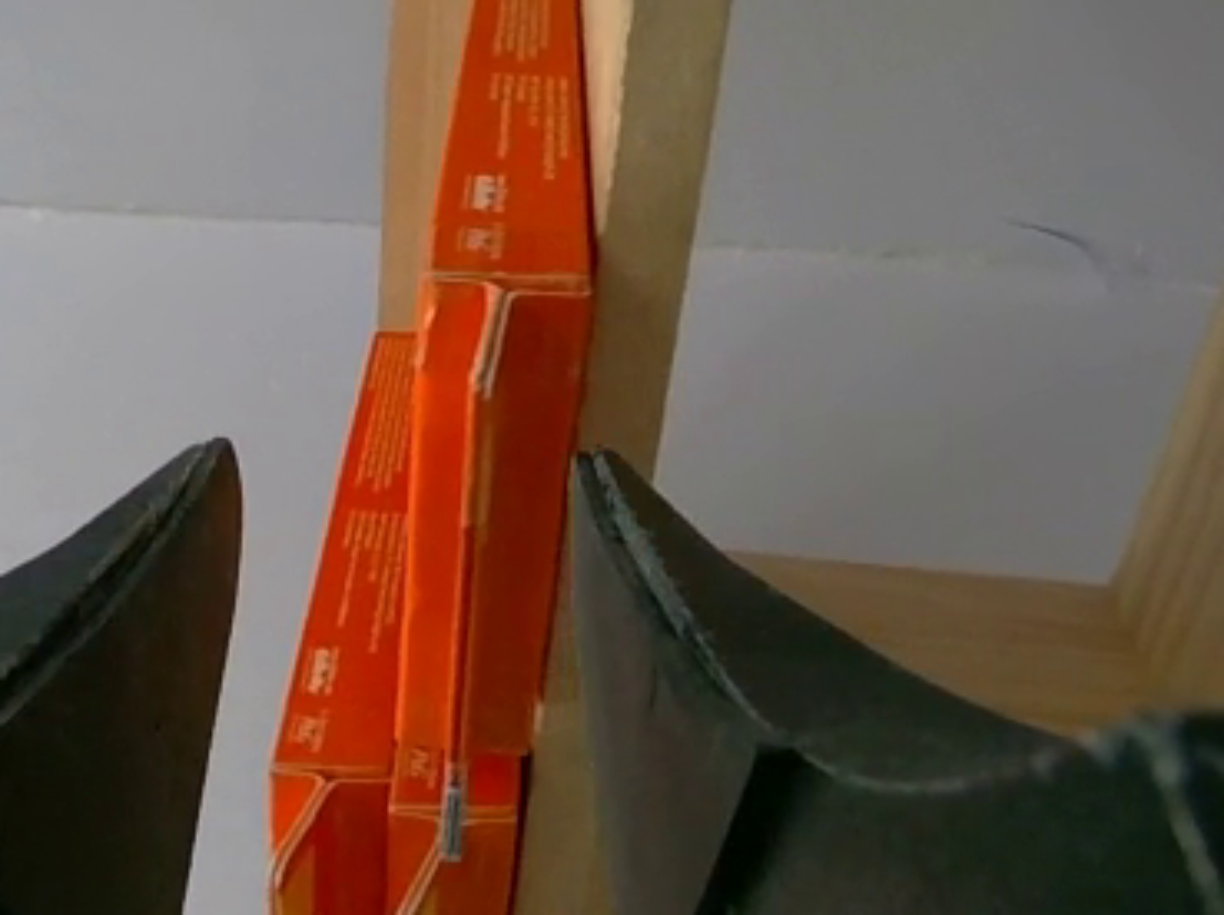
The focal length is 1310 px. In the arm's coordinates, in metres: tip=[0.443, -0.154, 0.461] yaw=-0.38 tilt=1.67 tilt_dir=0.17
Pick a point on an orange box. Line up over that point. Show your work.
Orange box: pixel (509, 283)
Going straight down, the gripper lands: right of the image
Error right in the image ≈ 0.028 m, ignoring height (the point only appears left of the landing spot because of the viewpoint)
Error up in the image ≈ 0.037 m
Image right, in the arm's axes = (cos(yaw), sin(yaw)) = (cos(-0.38), sin(-0.38)) = (0.929, -0.371)
Image up, in the arm's axes = (-sin(yaw), cos(yaw)) = (0.371, 0.929)
Move = error right * image right + error up * image up = 0.028 * (0.929, -0.371) + 0.037 * (0.371, 0.929) = (0.040, 0.024) m
Target = tip + move = (0.443, -0.154) + (0.040, 0.024) = (0.483, -0.130) m
Length of the move = sqrt(0.040^2 + 0.024^2) = 0.047 m
Already lined up (within 0.02 m)? 0.047 >= 0.02, so no
